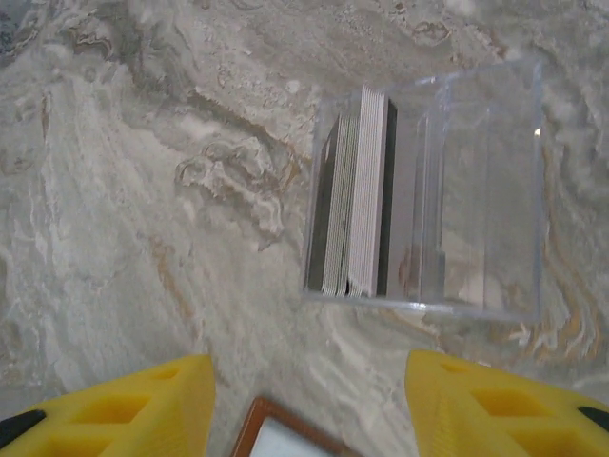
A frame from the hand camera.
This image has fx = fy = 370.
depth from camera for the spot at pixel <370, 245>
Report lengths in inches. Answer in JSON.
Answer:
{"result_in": 6}
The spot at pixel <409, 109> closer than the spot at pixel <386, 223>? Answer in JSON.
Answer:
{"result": false}
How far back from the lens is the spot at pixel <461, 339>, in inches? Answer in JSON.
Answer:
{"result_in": 8}
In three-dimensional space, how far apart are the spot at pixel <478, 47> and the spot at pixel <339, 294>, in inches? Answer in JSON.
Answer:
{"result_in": 7}
